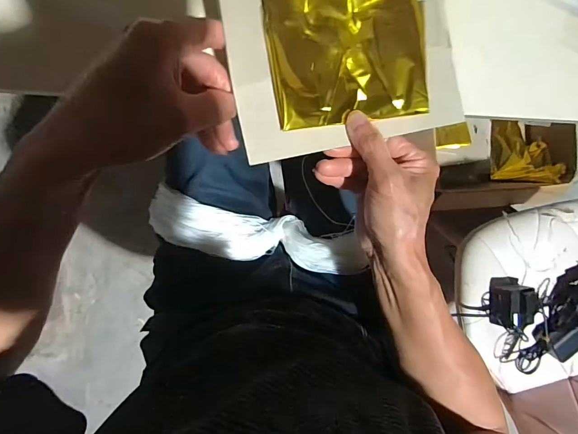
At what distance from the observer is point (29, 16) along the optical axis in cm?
28.2

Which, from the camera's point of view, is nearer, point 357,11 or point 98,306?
point 357,11

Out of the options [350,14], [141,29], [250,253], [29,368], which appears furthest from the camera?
[29,368]

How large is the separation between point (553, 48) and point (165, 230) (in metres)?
0.454

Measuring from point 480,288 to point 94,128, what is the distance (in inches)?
27.12

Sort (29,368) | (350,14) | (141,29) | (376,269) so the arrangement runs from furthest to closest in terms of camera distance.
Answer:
(29,368), (376,269), (350,14), (141,29)

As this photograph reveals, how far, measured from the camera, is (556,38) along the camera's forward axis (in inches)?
12.01

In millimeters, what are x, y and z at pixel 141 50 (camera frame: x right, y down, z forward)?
(-89, -101, 218)

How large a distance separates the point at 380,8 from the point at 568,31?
0.602 ft

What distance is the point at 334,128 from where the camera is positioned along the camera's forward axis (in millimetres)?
291

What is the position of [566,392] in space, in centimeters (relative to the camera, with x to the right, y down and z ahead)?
(57.5, 36.2, 69.2)

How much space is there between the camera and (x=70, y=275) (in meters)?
1.134

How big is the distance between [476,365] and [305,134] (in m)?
0.289

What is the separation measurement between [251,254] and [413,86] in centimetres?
27.0

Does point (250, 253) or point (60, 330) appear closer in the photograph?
point (250, 253)

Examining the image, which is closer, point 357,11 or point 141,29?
point 141,29

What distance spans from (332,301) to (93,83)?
317 millimetres

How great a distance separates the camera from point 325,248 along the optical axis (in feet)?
1.430

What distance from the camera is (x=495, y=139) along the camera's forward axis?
1102 mm

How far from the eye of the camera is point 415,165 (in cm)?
29.3

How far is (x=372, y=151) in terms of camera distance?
0.281 metres

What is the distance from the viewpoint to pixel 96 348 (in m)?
1.124

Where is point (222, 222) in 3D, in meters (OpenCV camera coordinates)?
(-0.078, 0.006, 0.425)
